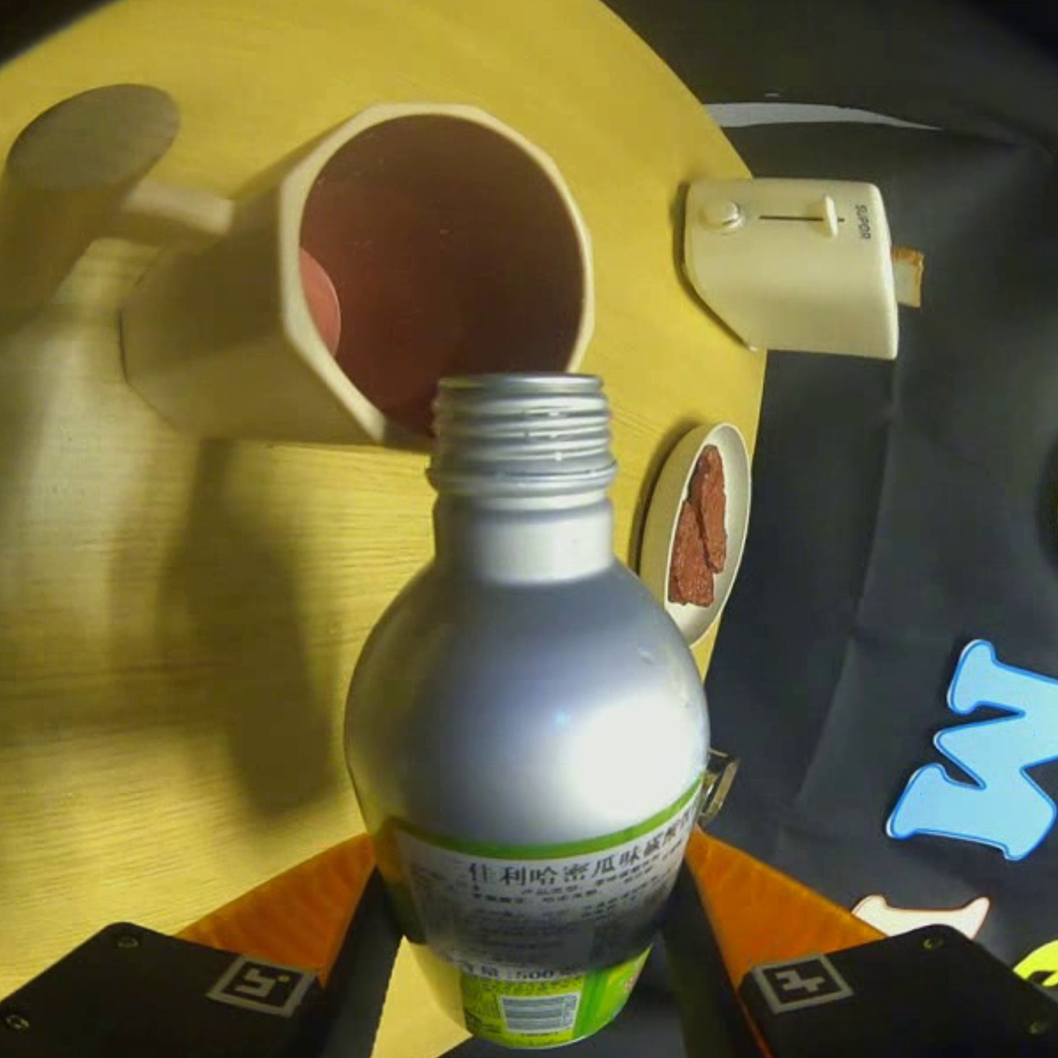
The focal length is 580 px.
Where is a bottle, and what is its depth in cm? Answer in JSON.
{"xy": [529, 737], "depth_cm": 7.5}
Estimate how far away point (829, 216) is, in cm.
32.5
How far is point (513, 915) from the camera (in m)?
0.085
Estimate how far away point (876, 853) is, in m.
0.660
